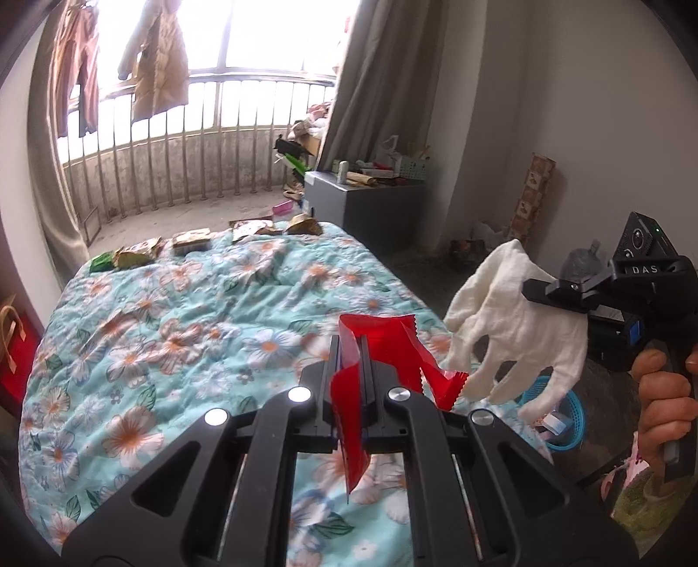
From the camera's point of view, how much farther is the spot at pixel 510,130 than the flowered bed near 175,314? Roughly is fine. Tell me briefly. That's about 1.1 m.
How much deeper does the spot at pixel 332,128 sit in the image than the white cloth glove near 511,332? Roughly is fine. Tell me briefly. The spot at pixel 332,128 is farther by 1.1 m.
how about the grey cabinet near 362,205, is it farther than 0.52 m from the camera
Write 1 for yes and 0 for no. 1
